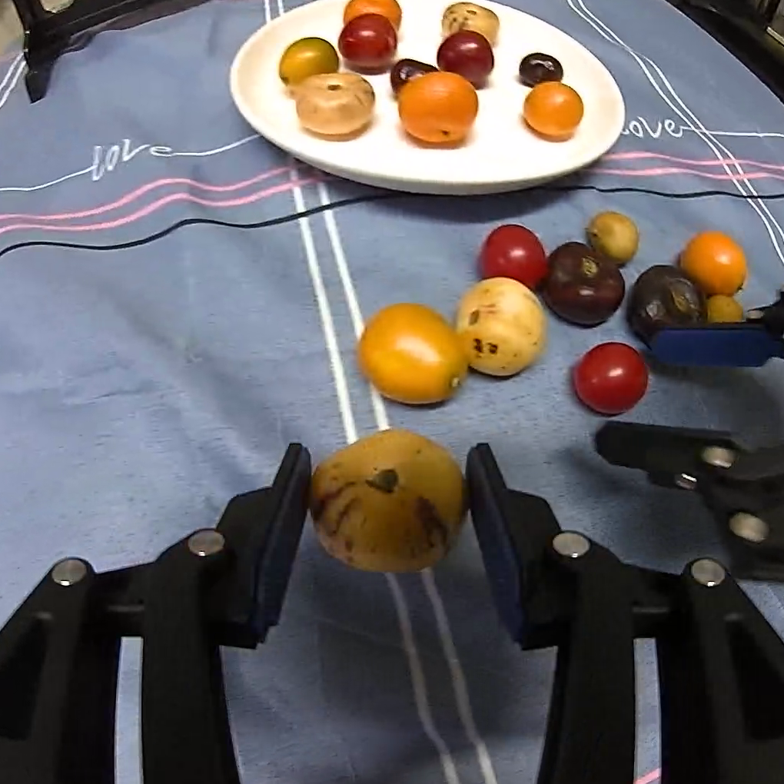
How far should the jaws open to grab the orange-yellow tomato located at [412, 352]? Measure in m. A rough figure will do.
About 0.04 m.
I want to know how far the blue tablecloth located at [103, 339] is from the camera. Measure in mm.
About 194 mm.
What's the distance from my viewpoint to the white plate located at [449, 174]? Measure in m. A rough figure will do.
About 0.21 m.
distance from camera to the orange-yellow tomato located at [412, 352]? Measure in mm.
About 170 mm.
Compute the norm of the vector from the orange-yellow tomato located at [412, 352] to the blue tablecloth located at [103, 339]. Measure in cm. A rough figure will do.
About 14 cm.
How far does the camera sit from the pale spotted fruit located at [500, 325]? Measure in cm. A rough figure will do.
About 18 cm.
